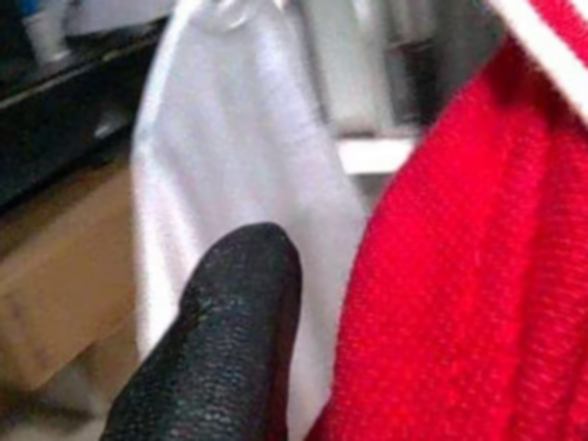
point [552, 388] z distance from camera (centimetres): 5.5
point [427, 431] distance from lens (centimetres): 5.8
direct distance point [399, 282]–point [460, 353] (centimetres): 0.9
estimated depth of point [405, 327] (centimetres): 6.3
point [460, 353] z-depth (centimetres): 5.9
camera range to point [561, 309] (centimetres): 5.7
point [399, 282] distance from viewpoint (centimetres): 6.5
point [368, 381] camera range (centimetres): 6.2
